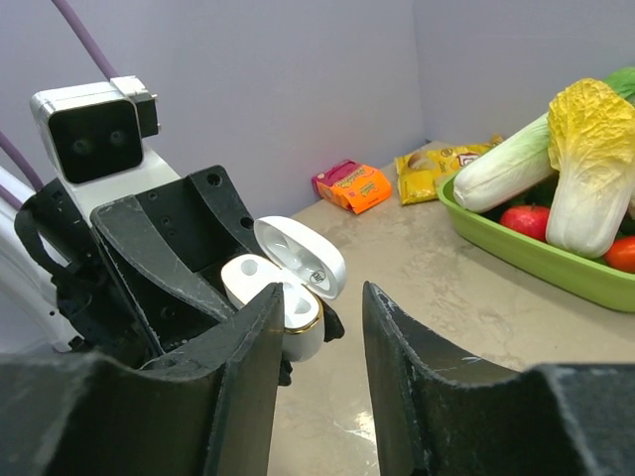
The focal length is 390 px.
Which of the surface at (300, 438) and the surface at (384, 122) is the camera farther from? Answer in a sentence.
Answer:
I'd go with the surface at (384, 122).
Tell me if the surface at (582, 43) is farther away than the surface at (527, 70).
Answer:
no
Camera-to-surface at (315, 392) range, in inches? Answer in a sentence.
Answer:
The depth is 19.1 in.
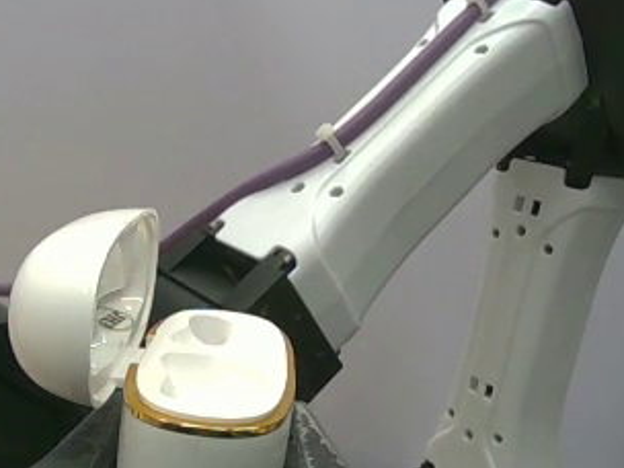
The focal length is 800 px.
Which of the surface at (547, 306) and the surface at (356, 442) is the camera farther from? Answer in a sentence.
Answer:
I'd go with the surface at (356, 442).
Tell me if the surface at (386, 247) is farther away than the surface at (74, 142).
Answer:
no
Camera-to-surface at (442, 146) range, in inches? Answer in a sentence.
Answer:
The depth is 13.4 in.
